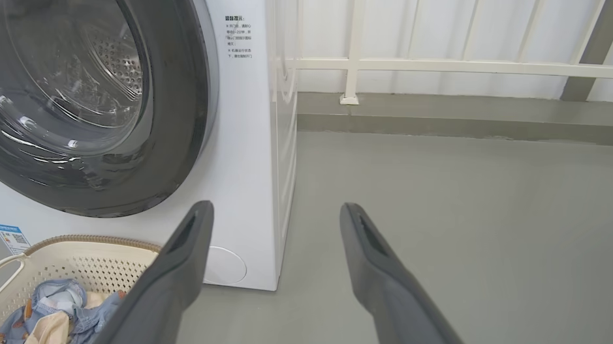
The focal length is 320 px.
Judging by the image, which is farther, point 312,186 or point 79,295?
point 312,186

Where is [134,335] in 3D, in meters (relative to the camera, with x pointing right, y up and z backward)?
(-0.032, -0.031, -0.058)

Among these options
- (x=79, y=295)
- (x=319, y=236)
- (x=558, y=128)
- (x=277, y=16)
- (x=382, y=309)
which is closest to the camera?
(x=382, y=309)

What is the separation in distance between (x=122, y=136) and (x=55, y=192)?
148 millimetres

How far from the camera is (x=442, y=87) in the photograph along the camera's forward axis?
131.3 cm

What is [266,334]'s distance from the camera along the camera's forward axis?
1.838 ft

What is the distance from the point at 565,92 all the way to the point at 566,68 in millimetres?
157

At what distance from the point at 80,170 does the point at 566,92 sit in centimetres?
156.0

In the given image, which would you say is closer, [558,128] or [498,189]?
[498,189]

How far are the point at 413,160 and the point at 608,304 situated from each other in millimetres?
544

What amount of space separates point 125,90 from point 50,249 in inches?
13.19

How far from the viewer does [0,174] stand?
451 mm

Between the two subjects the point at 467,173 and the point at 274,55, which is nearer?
the point at 274,55

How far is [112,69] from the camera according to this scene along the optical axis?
43.5cm

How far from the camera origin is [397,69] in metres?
1.21

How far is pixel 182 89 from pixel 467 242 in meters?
0.69

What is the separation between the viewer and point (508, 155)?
1.09m

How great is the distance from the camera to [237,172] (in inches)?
18.02

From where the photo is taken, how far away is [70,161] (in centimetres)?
44.4

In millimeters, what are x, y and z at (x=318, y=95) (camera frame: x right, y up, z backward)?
(43, 304, -1290)

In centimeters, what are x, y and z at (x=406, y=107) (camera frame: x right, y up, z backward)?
(35.9, 23.5, -122.8)

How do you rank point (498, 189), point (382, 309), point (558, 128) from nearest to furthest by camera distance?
point (382, 309), point (498, 189), point (558, 128)

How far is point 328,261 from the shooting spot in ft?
2.29
